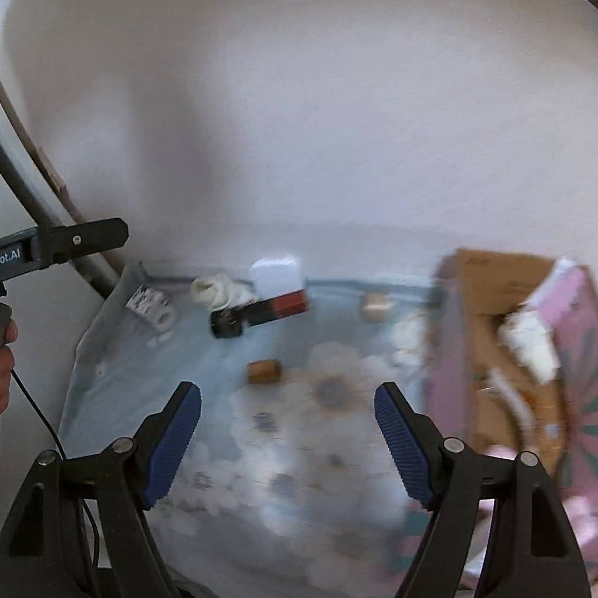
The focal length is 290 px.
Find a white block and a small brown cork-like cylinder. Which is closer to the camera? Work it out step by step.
White block: pixel (277, 276), depth: about 33.8 cm
Small brown cork-like cylinder: pixel (265, 371), depth: about 28.8 cm
Depths: 28.8 < 33.8
Closer: small brown cork-like cylinder
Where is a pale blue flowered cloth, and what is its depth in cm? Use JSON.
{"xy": [211, 381], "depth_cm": 30.9}
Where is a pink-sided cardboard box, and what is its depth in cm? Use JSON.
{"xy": [517, 372], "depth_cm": 22.5}
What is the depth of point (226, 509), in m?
0.225
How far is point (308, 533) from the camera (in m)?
0.199
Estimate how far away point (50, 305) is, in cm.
33.6
